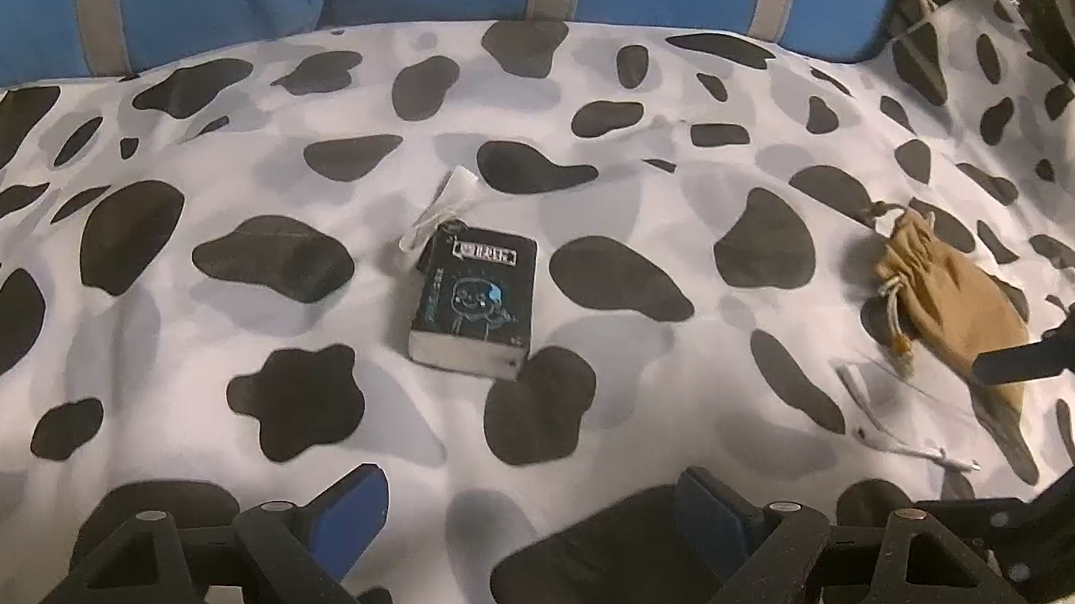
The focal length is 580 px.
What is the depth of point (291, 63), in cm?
37.6
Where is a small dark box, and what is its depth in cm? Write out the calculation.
Position in the image: (475, 311)
Endpoints: (422, 290), (531, 309)
Apparent size = √((531 − 422)² + (309 − 290)²) = 111 px
Physical size ≈ 4.8 cm
Depth = focal length × physical size ÷ apparent size = 580 × 4.8 ÷ 111 = 25.1 cm
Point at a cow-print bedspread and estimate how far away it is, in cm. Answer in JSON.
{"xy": [165, 307], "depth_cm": 23.6}
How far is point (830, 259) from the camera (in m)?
0.32
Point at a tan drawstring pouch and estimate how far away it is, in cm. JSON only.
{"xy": [956, 307], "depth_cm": 28.2}
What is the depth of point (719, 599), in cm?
6.9
